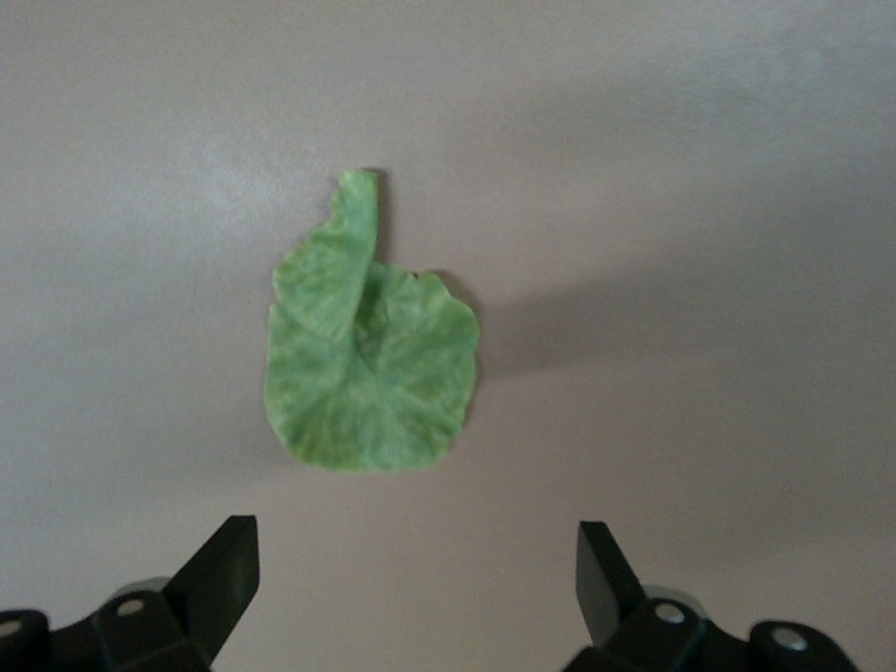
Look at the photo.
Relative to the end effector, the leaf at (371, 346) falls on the left.
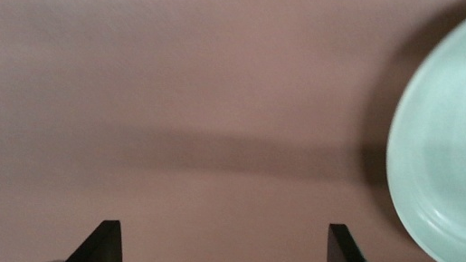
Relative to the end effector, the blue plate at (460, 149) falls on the right.
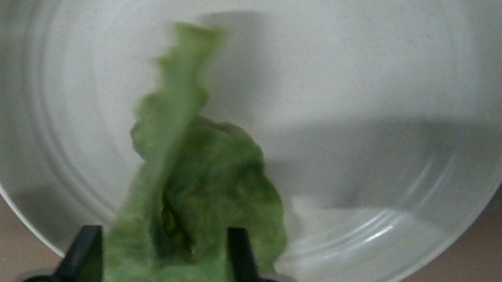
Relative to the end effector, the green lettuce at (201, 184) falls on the right.
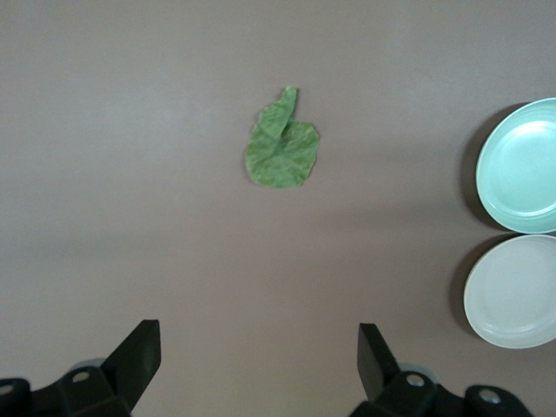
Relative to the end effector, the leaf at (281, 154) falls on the right.
